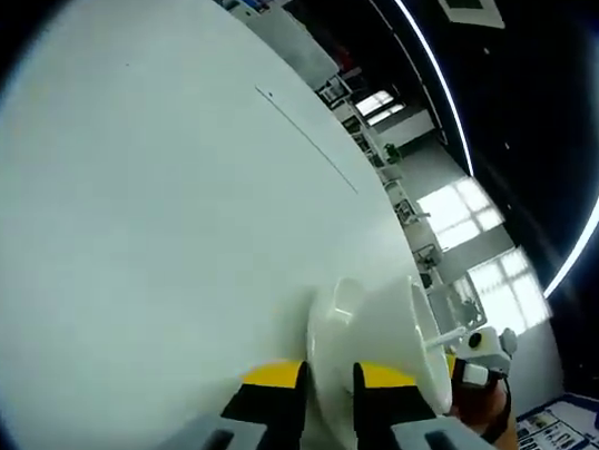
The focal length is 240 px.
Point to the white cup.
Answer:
(395, 330)

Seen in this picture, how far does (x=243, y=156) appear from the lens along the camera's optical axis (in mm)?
202

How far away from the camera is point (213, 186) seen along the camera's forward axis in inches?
5.99

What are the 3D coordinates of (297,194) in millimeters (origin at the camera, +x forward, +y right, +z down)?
(252, -2, -33)

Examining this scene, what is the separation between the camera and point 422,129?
5.234 m

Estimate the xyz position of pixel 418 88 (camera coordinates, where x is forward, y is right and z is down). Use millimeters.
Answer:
(4594, 2776, -3526)

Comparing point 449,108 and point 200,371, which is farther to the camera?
point 449,108

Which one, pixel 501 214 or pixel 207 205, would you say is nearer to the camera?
pixel 207 205

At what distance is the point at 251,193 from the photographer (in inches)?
7.25

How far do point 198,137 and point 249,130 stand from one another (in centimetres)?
8.4

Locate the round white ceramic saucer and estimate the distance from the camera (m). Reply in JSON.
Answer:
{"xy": [327, 369], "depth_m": 0.122}

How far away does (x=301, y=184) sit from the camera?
272 mm

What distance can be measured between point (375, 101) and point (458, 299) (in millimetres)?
5396

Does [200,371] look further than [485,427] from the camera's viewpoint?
No

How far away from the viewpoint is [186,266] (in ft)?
0.353

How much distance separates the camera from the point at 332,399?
0.360ft

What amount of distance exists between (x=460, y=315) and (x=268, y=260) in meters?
1.786

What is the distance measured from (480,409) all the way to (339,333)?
0.217m

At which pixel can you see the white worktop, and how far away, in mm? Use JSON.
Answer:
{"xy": [149, 223], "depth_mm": 101}

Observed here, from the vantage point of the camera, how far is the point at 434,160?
17.539 ft
